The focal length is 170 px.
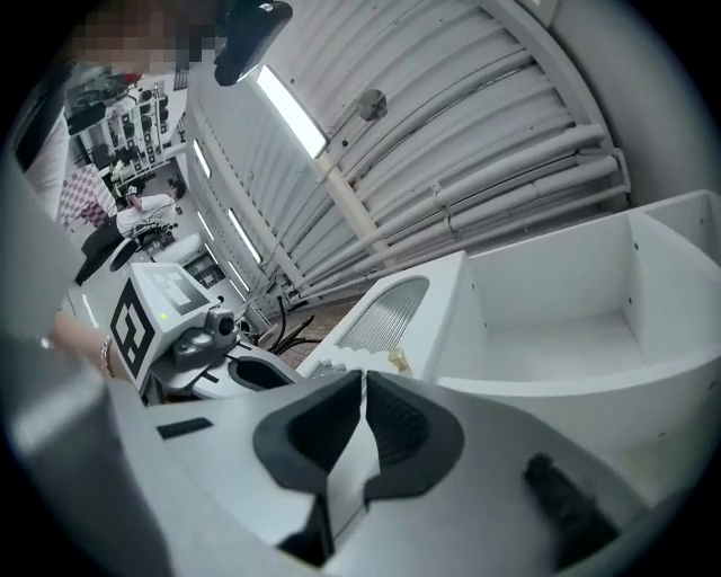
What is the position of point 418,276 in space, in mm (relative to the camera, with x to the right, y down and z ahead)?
(139, -26, 418)

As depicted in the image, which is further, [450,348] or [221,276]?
[221,276]

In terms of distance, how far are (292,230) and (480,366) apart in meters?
2.857

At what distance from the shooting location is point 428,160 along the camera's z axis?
105.4 centimetres

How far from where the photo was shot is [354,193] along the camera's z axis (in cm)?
153.7

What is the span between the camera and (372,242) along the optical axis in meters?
1.311

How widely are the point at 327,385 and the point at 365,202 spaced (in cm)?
173.7

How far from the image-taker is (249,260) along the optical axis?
459.1 cm

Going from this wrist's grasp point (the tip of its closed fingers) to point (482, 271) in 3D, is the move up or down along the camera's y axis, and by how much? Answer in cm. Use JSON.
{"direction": "up", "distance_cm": 9.1}

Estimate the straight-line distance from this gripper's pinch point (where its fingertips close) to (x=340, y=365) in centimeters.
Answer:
19.8

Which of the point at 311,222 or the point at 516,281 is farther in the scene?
the point at 311,222

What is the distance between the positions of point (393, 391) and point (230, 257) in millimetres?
6641

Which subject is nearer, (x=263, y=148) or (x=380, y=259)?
(x=380, y=259)

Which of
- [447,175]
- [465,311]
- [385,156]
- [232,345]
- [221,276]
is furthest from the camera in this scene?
[221,276]

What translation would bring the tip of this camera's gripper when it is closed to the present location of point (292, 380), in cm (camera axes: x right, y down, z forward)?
(-6.0, 3.5, 3.6)

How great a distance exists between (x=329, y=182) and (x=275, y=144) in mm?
1244

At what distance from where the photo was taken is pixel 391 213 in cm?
149.4

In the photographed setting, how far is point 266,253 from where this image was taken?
3.088 metres

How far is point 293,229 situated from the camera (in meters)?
2.509

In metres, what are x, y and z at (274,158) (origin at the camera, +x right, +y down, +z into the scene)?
(-1.206, -1.745, 1.825)

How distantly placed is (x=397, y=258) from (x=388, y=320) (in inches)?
40.59

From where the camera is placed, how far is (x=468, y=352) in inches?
10.29

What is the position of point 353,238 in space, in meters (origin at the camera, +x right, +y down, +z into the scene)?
(-0.120, -0.575, 1.960)

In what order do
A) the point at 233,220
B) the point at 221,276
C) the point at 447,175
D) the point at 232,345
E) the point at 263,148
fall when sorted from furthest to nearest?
the point at 221,276, the point at 233,220, the point at 263,148, the point at 447,175, the point at 232,345

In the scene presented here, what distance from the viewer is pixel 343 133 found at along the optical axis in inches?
47.85

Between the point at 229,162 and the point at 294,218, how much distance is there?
2248mm

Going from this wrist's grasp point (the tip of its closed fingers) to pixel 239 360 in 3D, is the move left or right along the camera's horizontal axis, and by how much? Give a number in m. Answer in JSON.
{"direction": "left", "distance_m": 0.107}
